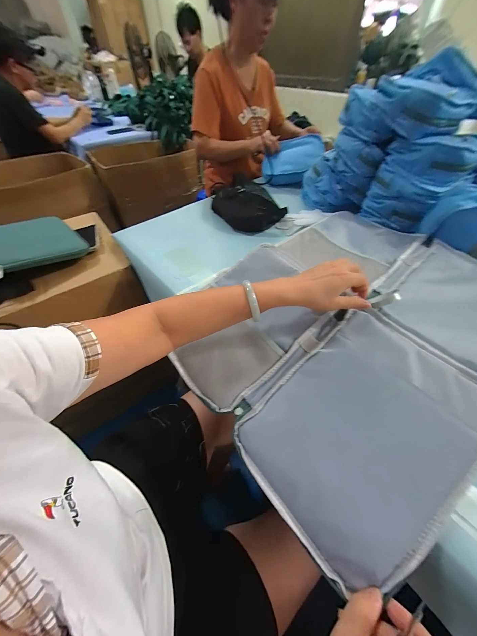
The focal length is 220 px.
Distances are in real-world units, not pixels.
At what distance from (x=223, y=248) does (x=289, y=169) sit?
0.457 meters

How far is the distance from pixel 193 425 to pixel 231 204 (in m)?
0.619

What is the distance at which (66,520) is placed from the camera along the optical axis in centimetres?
17.7

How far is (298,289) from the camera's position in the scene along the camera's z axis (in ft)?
1.050

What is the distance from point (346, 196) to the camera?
0.675 m

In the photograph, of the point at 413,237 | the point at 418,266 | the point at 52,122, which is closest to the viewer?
the point at 418,266

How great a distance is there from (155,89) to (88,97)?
106.7 cm

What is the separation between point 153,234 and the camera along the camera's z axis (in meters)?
0.670

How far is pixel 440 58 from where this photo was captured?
0.514 metres

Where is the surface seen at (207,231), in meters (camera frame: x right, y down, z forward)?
(-0.094, -0.259, 0.662)

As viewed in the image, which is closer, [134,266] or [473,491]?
[473,491]

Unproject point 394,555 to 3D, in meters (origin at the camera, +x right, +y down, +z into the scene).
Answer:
(0.164, 0.250, 0.239)

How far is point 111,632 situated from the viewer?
17.5cm

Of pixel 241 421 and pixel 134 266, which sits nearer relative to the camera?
pixel 241 421

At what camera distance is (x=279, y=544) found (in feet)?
1.375

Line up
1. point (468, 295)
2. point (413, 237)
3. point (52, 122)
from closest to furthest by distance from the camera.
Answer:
point (468, 295) < point (413, 237) < point (52, 122)

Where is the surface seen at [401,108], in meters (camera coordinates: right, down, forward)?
(0.344, -0.441, 0.463)

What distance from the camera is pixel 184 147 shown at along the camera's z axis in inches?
58.11

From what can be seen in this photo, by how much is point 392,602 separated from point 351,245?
0.543 m

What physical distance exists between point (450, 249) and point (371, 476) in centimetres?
48.7

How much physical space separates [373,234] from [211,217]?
461 millimetres

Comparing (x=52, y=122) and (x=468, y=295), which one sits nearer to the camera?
(x=468, y=295)

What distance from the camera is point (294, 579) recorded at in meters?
0.382
